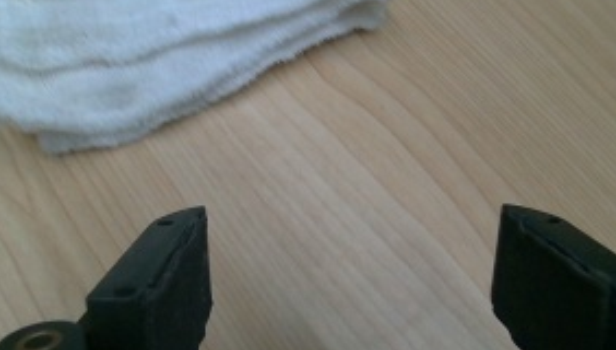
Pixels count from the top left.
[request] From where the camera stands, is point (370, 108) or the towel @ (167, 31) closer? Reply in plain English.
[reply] That's the towel @ (167, 31).
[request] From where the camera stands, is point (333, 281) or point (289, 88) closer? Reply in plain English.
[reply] That's point (333, 281).
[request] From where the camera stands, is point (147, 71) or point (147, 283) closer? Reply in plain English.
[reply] That's point (147, 283).
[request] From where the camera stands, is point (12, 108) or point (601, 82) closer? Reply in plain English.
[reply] That's point (12, 108).
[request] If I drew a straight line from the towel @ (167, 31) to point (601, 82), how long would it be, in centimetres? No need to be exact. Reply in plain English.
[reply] Somewhere around 19 centimeters.
